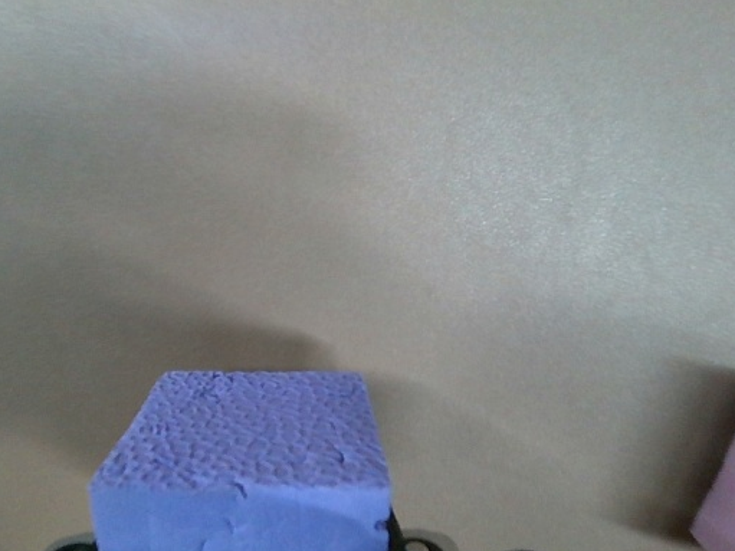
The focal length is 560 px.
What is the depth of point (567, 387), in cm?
18.8
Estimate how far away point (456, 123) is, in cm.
16.9
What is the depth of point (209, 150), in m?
0.17
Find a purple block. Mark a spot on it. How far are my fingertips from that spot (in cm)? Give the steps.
Where the fingertips would meet: at (260, 495), depth ≈ 16.4 cm
Purple block: at (240, 495), depth ≈ 10.2 cm
Forward = object depth − fingertip depth = 10.2 − 16.4 = -6.2 cm
Right of the fingertips ≈ 0.1 cm
Down from the fingertips ≈ -2.3 cm
Total distance = √(forward² + right² + down²) = √((-6.2)² + 0.1² + (-2.3)²) = 6.6 cm
